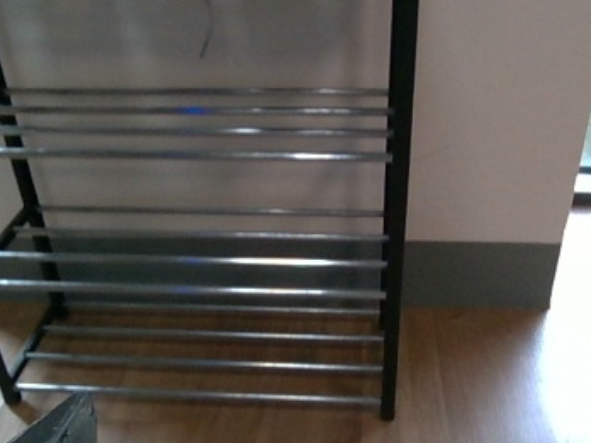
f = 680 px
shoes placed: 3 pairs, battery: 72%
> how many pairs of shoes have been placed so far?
3 pairs
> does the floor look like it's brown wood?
yes, it does
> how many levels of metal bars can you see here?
there are three levels of bars.
> In this picture, how far from the camera is the whole rack at <394, 106>? Round it. Use a full sentence.
The whole rack at <394, 106> is at a depth of 62 cm.
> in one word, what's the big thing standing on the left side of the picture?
rack
